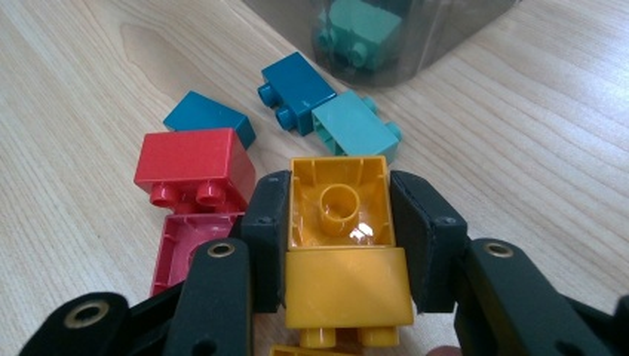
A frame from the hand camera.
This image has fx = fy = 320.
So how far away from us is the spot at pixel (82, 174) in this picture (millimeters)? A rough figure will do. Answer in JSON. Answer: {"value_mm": 143}
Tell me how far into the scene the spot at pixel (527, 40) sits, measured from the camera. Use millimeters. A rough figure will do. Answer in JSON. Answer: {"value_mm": 155}
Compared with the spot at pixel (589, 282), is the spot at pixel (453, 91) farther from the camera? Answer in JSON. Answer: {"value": true}
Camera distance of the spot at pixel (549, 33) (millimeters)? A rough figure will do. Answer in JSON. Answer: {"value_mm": 156}
